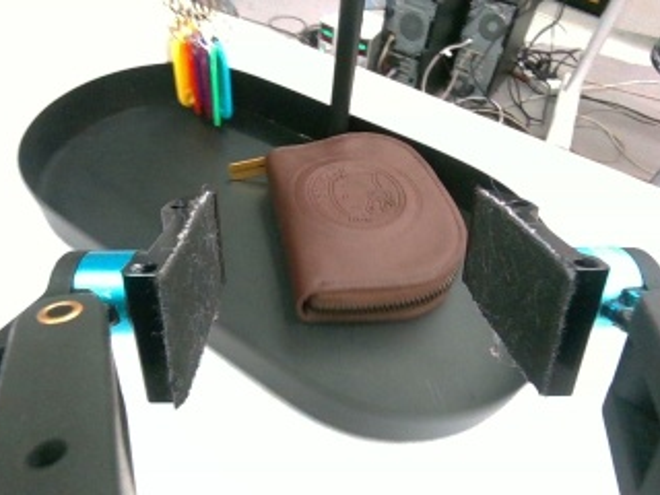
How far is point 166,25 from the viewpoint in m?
0.40

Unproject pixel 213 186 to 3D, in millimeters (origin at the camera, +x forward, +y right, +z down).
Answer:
(262, -69, -36)

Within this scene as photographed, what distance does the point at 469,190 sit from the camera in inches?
9.85

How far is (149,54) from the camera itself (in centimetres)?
36.5

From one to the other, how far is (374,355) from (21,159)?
204 mm

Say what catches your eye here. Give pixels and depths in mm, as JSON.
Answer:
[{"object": "brown zipped leather pouch", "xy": [368, 219], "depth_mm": 214}, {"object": "upright black post", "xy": [347, 54], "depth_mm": 230}, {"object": "black oval tray", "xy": [128, 145], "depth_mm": 280}]

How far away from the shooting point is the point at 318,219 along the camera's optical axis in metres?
0.21

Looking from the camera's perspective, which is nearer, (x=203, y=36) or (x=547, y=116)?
(x=203, y=36)

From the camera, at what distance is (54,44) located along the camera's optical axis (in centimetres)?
36.5

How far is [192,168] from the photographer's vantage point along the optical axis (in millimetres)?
271

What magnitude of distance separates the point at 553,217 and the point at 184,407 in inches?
8.94

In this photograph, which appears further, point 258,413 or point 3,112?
point 3,112

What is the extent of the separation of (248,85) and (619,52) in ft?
7.14

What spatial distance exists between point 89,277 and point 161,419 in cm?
11.6

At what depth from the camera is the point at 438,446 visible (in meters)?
0.18

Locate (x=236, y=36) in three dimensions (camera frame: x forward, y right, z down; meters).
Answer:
(0.408, -0.087, -0.195)

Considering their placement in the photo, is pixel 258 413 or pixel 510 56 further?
pixel 510 56

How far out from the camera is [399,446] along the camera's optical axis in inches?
6.89
